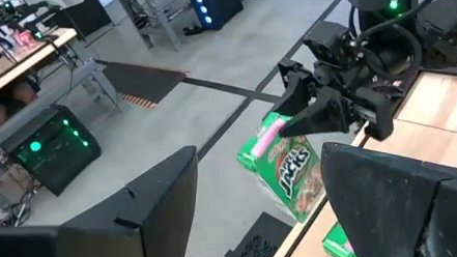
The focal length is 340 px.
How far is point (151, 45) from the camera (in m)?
3.996
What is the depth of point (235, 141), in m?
2.147
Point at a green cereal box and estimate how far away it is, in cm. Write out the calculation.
Pixel: (280, 159)
Edges: (266, 186), (309, 145)
Size in pixels = √((309 − 266)² + (186 − 145)²) = 59 px
Physical size ≈ 7.4 cm
Distance from the camera = focal length × physical size ÷ size in pixels = 340 × 7.4 ÷ 59 = 42.6 cm
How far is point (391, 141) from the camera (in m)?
0.619
